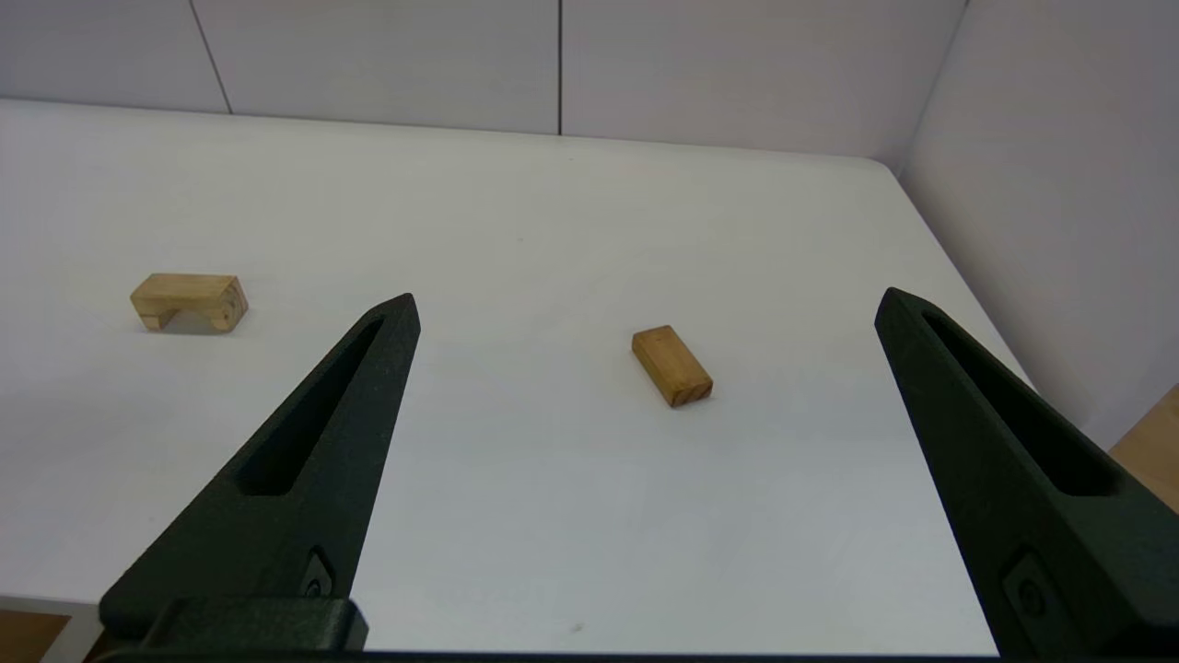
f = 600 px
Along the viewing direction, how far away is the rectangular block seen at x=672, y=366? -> 37 centimeters.
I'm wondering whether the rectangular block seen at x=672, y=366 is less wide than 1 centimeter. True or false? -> False.
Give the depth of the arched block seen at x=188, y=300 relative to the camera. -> 38 centimeters.
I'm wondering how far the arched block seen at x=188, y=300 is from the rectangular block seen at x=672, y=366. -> 31 centimeters.
